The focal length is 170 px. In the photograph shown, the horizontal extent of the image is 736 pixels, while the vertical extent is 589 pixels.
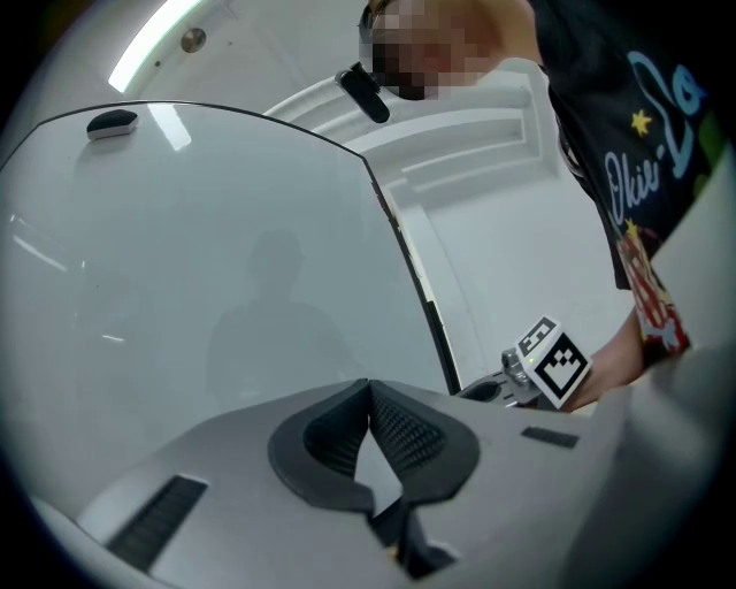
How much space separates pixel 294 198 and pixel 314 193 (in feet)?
0.176

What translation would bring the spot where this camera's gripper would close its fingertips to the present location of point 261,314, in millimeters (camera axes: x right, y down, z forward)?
(-129, -30, 71)

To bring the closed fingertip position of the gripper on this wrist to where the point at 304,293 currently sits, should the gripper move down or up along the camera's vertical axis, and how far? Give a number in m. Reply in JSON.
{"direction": "up", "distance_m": 0.054}

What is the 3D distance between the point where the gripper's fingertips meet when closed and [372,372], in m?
0.145

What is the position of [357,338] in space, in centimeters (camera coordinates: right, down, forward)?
(-1.5, 6.6, 25.0)

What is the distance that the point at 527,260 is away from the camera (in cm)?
61.1

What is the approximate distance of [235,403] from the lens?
128 millimetres

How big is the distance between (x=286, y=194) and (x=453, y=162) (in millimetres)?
1005

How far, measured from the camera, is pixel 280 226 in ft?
0.789

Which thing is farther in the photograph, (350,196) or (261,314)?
(350,196)

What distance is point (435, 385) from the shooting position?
0.316 m

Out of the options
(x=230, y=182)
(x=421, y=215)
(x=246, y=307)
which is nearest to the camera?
(x=246, y=307)

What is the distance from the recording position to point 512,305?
0.607 m

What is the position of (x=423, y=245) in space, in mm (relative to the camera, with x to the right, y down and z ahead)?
(249, -214, 723)

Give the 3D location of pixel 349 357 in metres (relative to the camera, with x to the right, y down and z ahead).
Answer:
(-0.025, 0.087, 0.229)

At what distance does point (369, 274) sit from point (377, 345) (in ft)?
0.433

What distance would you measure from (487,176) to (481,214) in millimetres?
276

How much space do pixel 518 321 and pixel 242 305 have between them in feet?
2.917

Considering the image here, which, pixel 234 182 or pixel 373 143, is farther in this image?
pixel 373 143

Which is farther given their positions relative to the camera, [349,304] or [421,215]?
[421,215]

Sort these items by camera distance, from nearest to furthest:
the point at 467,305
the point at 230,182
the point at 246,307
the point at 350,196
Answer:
the point at 246,307 → the point at 230,182 → the point at 350,196 → the point at 467,305

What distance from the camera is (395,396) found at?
0.081m

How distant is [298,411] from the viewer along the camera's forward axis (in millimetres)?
63

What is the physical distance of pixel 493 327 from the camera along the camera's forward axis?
2.025ft

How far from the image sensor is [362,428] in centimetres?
9.3

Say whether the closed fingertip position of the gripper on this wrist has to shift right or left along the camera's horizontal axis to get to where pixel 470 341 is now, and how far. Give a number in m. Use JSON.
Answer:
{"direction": "right", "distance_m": 0.398}

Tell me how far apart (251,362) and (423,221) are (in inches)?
31.96
